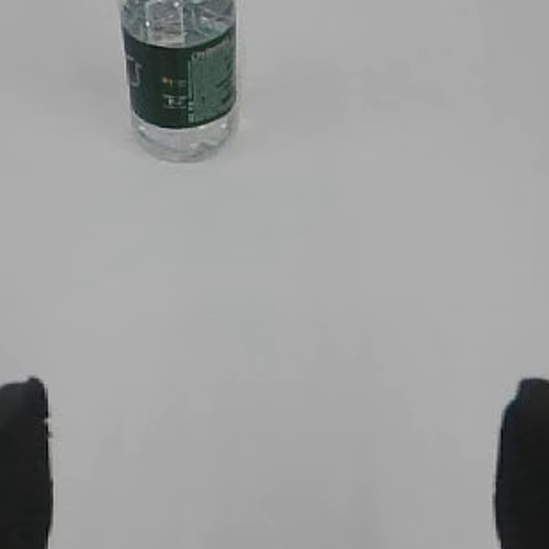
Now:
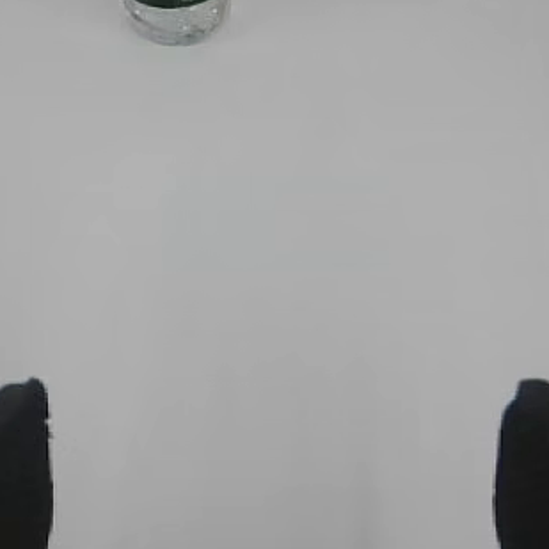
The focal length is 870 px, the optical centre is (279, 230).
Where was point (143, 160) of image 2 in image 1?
[148, 287]
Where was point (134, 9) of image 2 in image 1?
[140, 127]
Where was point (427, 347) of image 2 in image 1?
[444, 494]
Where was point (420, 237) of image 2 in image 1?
[434, 370]
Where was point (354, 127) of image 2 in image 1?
[364, 249]
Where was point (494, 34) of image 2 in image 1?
[504, 151]
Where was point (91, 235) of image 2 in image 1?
[94, 369]
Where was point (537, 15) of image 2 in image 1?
[546, 131]
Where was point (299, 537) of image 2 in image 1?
out of view
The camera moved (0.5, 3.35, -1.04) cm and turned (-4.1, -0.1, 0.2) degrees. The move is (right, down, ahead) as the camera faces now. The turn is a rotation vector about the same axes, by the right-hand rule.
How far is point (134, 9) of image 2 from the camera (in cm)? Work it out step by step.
Same point in image 1: (140, 127)
Lens distortion: small
With the camera's turn undone = (140, 127) rotated by (4.1, 0.1, -0.2) degrees = (140, 64)
Shift in y = 64 - 9 = 55 px
Pixels from centre = 64 - 230 = -166 px
Depth = (focal length × move down - pixels from centre × move ahead) / shift = (870 × 3.35 - (-166) × (-1.04)) / 55 = (2914.5 - 172.64) / 55 = 2741.86 / 55 = 49.9 cm
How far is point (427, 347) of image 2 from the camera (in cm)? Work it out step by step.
Same point in image 1: (444, 494)
Lens distortion: small
With the camera's turn undone = (444, 494) rotated by (4.1, 0.1, -0.2) degrees = (443, 427)
Shift in y = 427 - 347 = 80 px
Pixels from centre = 427 - 230 = 197 px
Depth = (focal length × move down - pixels from centre × move ahead) / shift = (870 × 3.35 - 197 × (-1.04)) / 80 = (2914.5 - (-204.88)) / 80 = 3119.38 / 80 = 39.0 cm
